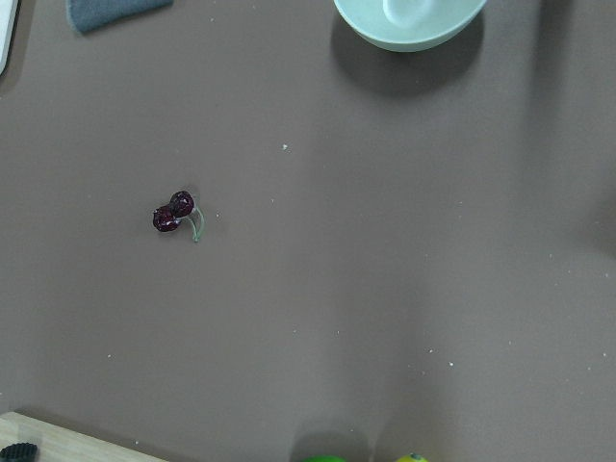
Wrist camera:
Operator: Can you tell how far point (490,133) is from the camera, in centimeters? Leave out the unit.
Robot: 38.0
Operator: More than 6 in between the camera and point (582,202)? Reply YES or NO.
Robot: YES
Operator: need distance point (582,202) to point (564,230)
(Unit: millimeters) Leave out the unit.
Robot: 27
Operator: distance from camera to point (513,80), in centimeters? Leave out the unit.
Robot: 37.8
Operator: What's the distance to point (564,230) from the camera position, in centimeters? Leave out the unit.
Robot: 36.2
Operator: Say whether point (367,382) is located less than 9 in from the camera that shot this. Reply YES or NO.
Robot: NO
